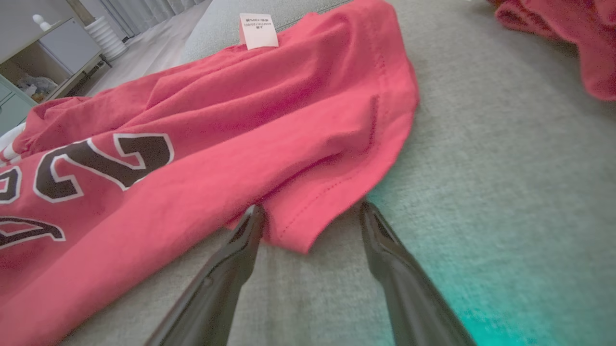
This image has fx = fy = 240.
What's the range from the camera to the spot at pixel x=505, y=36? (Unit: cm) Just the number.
13.6
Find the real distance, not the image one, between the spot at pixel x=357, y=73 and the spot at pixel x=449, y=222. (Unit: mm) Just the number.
97
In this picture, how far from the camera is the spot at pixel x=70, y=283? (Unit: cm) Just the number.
11.8
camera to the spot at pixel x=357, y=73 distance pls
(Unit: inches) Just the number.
5.4
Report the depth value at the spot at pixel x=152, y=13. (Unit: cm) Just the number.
277.3
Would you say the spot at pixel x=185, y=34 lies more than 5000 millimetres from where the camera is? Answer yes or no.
no
